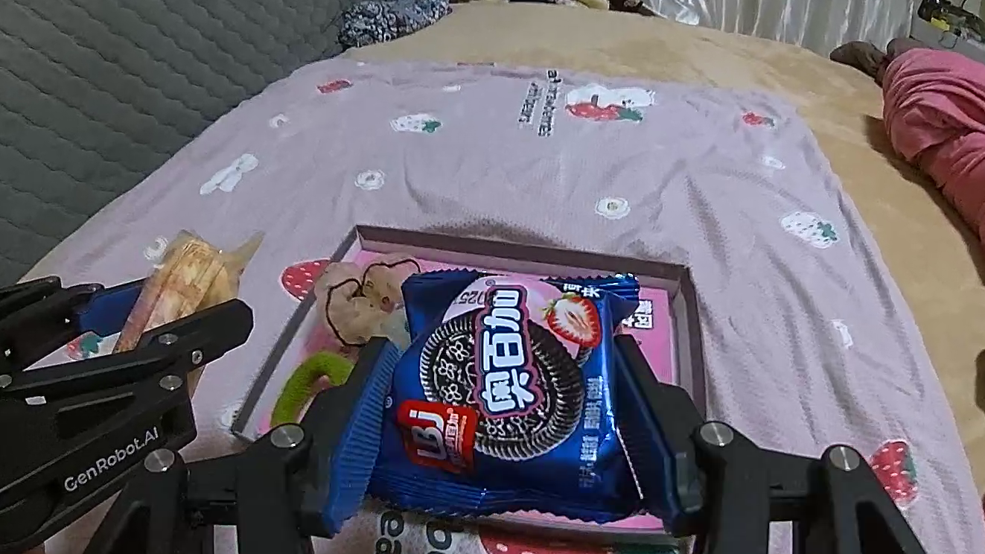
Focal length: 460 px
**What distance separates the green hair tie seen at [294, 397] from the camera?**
28.0 centimetres.

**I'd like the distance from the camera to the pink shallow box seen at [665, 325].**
34.8 centimetres.

